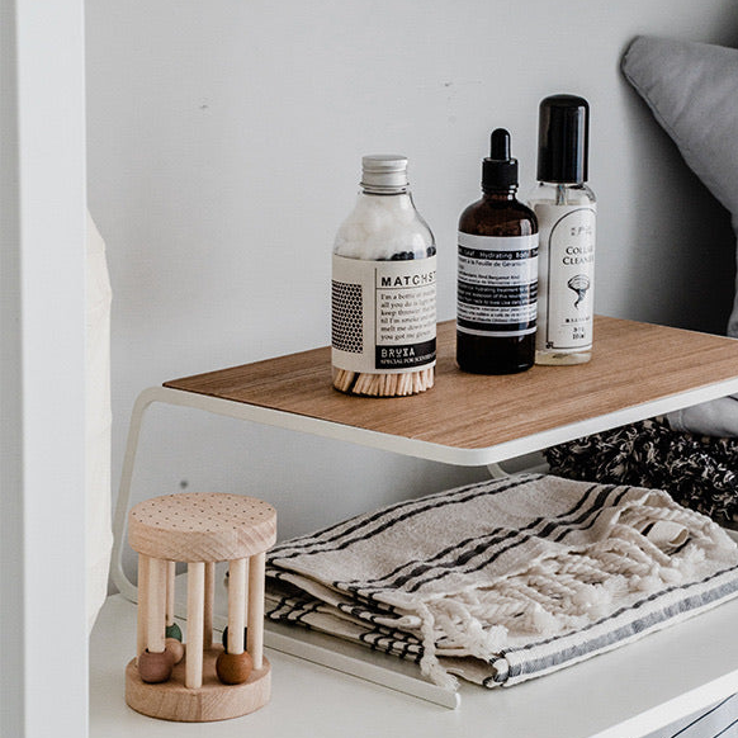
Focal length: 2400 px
Whats the length of the glass bottle with white label @ (x=564, y=231)
Use m. 0.16 meters
Counting whichever dimension is longest, which is bigger, the wooden dowel peg @ (x=194, y=623) or the amber dropper bottle @ (x=497, y=270)? the amber dropper bottle
What's the straight distance from the amber dropper bottle @ (x=497, y=270) over to the black pump cap @ (x=563, y=140) (m)? 0.09 meters
What's your best estimate of how long the black pump cap @ (x=563, y=140) is (m)? 0.05 meters
camera to the wooden dowel peg @ (x=194, y=623) distance pls
Use m. 1.26 meters
To pick up the amber dropper bottle @ (x=497, y=270), how wide is it across (m)? 0.05 meters
the glass bottle with white label @ (x=564, y=231), width
Use m. 0.03 meters
